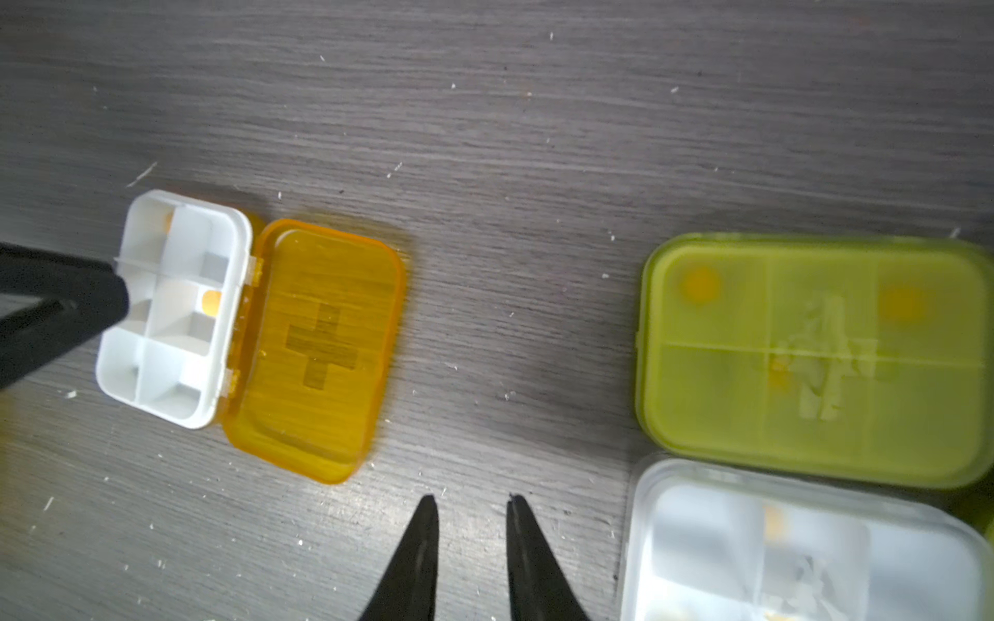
Q: Work out how far left or right the yellow-green pillbox at (817,354) is from the claw. Give it in inches.
A: Lining my fingers up with the yellow-green pillbox at (817,354) takes a sideways move of 4.0 in right.
Q: How far above or below the gripper's pointing line does the yellow-green pillbox at (817,354) sit in the in-hand camera (inches)?
A: On the wrist cam picture, the yellow-green pillbox at (817,354) is away from where the fingers aim, vertically, by 1.2 in up.
Q: depth of the yellow-green pillbox at (817,354)
Give it in inches.
A: The distance between the lens and the yellow-green pillbox at (817,354) is 4.2 in.
